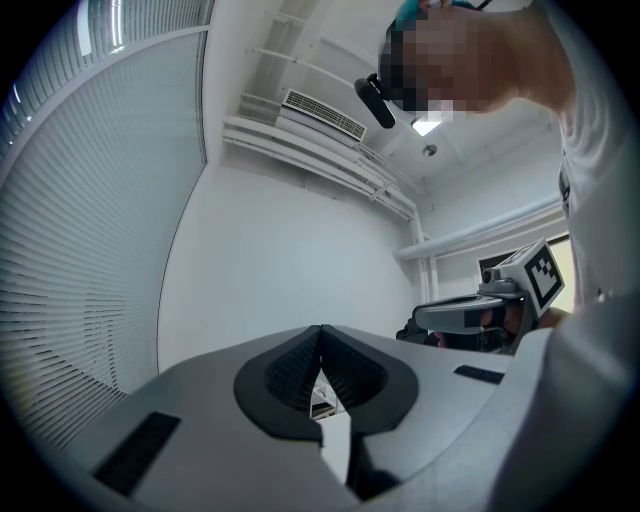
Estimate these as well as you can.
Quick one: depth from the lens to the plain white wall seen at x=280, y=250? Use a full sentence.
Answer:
In camera coordinates, the plain white wall seen at x=280, y=250 has a depth of 142.2 centimetres.
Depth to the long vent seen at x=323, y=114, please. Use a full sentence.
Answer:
Along the camera's viewing axis, the long vent seen at x=323, y=114 is 107.3 centimetres out.
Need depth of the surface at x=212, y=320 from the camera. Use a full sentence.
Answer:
Looking through the camera, the surface at x=212, y=320 is about 98.9 centimetres away.
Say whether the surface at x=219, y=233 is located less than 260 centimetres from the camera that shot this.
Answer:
Yep.
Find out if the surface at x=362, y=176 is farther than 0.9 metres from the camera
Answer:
Yep.
